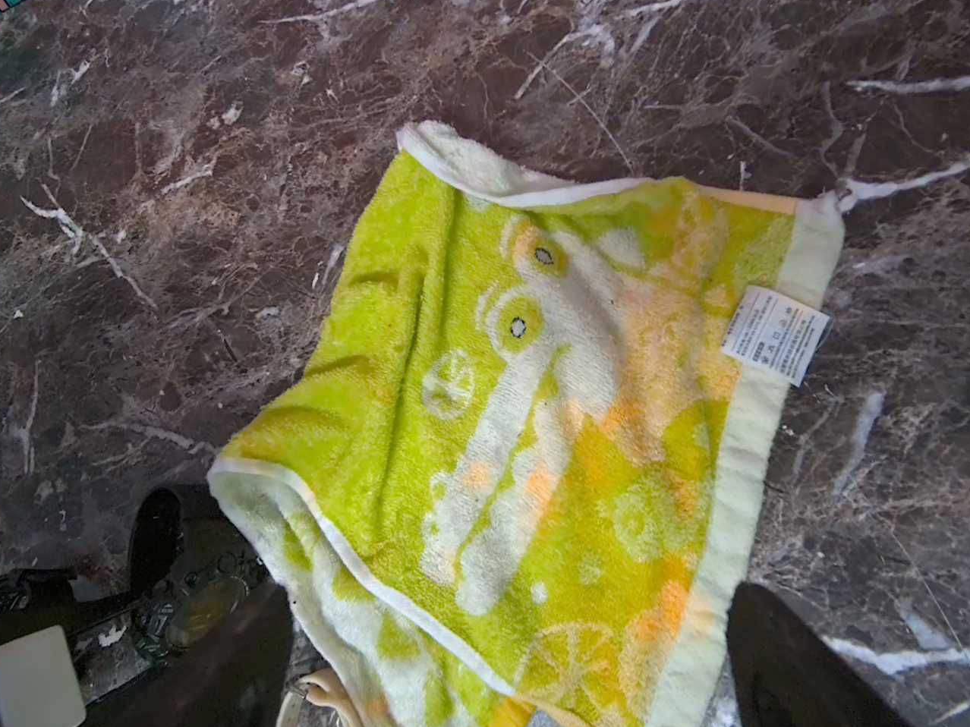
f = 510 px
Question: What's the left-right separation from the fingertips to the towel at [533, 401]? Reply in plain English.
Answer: Probably 1.2 centimetres to the right.

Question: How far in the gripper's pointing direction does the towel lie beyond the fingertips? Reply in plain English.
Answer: 13.1 centimetres along the approach axis.

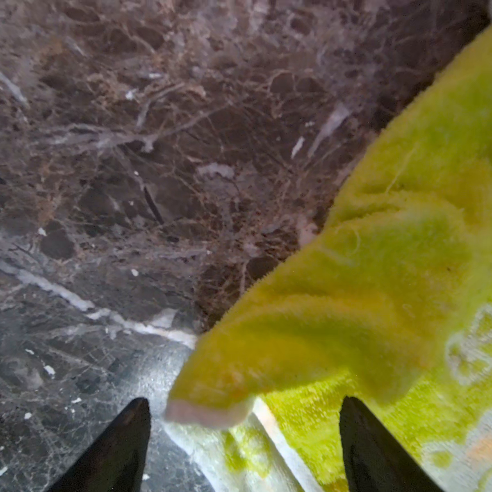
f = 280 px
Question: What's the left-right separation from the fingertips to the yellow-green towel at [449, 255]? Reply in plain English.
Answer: Probably 7.5 centimetres to the right.

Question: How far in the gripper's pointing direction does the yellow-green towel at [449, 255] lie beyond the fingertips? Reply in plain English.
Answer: 2.7 centimetres along the approach axis.

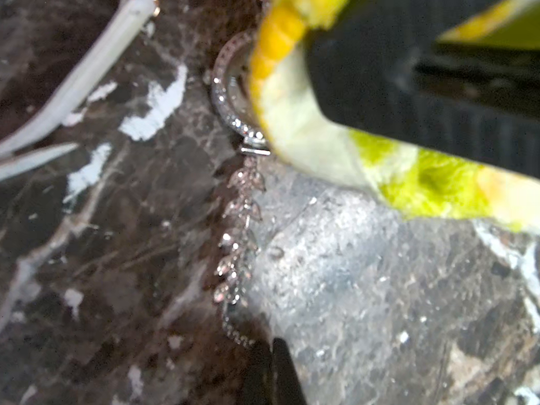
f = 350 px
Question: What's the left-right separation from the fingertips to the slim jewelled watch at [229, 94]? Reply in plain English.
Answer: Probably 1.0 centimetres to the left.

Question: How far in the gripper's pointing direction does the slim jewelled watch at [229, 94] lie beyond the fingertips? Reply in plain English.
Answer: 2.7 centimetres along the approach axis.

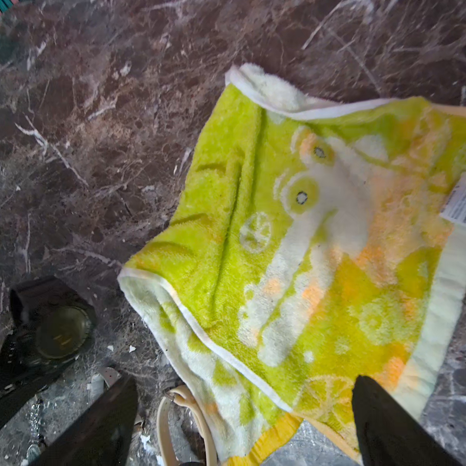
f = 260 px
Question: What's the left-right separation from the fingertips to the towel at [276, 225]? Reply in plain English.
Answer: Probably 2.5 centimetres to the right.

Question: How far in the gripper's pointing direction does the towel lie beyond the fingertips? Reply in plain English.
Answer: 12.7 centimetres along the approach axis.

